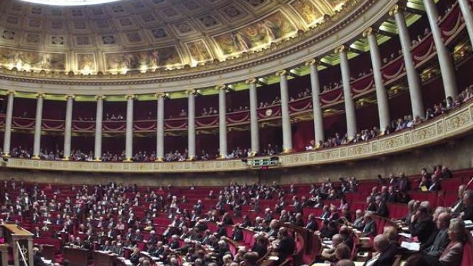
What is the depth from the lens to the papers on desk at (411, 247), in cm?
632.8
